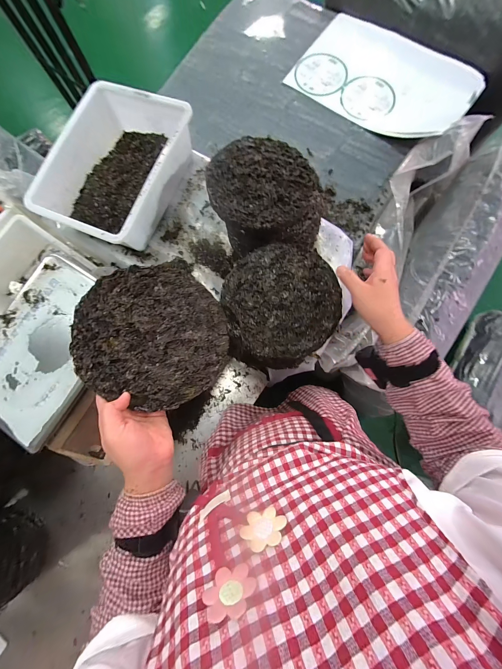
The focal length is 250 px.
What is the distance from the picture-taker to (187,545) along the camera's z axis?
0.804ft

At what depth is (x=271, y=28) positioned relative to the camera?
814 millimetres

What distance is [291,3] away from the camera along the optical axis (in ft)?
2.76

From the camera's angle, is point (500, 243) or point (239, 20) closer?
point (500, 243)

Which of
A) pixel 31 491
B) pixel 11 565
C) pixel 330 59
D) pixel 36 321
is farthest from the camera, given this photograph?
pixel 330 59

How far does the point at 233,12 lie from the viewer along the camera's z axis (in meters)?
0.83

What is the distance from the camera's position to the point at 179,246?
632 millimetres

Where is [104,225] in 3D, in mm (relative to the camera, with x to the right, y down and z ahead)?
(-369, -275, 632)

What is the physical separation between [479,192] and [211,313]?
74.6 centimetres

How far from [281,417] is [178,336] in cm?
27.1

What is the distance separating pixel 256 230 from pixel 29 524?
0.93m

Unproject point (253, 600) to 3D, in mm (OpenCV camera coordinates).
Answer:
(2, 194, 183)

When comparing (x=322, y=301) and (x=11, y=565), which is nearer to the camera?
(x=322, y=301)

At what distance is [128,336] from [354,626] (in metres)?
0.34

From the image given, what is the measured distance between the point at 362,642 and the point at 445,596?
62mm

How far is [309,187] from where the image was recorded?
46.6 centimetres

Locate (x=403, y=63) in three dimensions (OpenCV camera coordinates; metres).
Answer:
(0.477, -0.847, 0.782)

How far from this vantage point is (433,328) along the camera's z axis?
1.912 feet

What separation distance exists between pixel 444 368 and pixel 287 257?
0.29 m

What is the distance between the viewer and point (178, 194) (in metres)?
0.65

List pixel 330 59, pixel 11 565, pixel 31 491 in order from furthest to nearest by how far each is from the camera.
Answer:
1. pixel 330 59
2. pixel 31 491
3. pixel 11 565

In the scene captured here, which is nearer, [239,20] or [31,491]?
[31,491]

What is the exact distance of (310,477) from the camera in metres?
0.27
